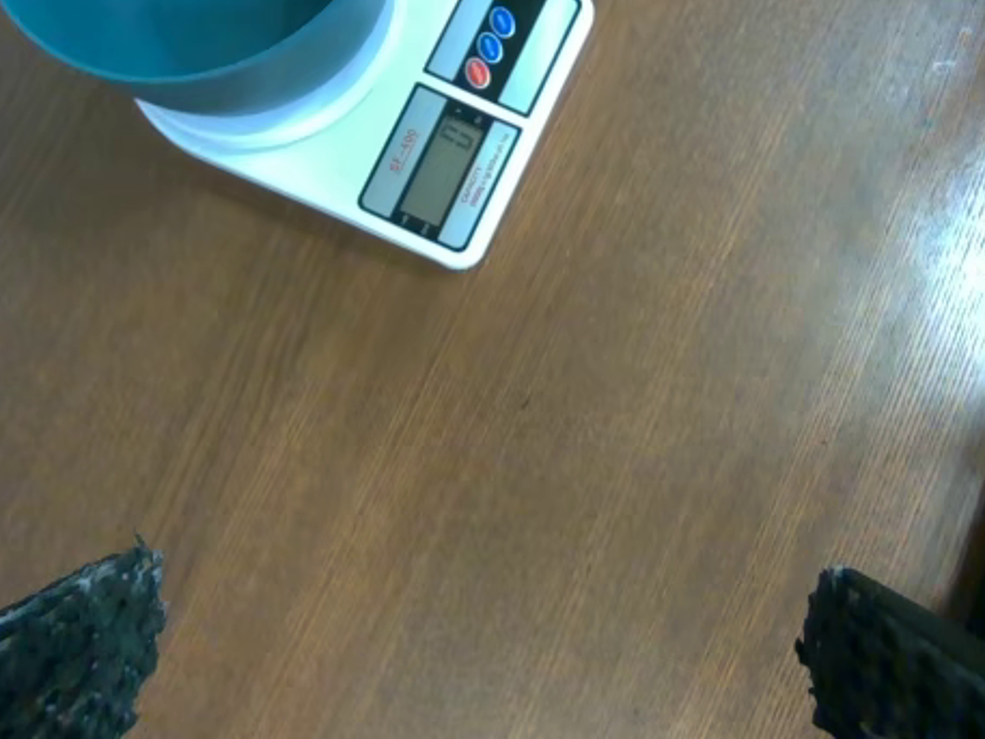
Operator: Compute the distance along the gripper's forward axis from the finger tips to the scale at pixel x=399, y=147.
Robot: Around 268 mm
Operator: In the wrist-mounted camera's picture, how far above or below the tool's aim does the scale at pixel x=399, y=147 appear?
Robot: 14 mm up
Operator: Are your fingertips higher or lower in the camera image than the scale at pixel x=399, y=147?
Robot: Lower
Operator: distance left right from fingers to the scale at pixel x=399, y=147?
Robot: 45 mm to the left
